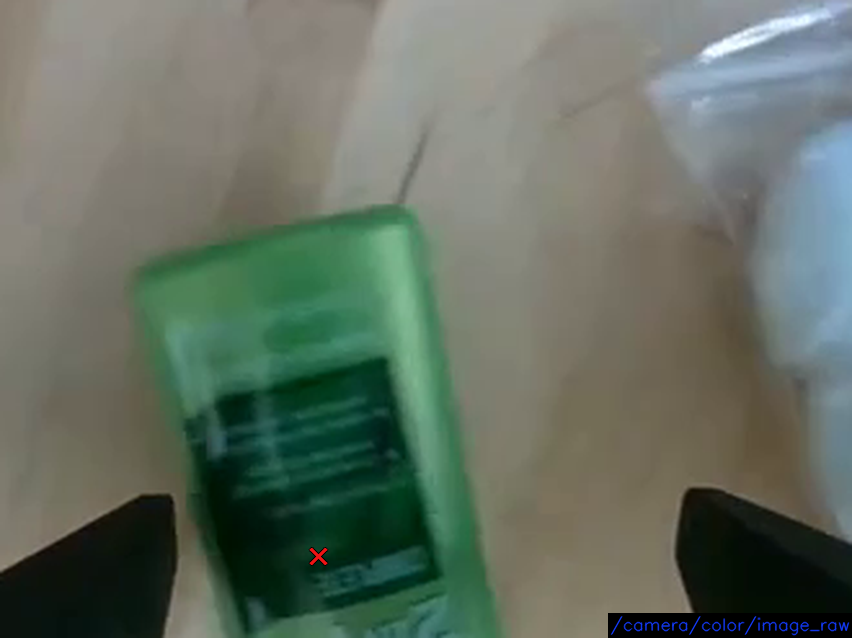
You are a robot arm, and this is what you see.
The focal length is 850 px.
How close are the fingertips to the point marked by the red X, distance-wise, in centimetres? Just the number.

2

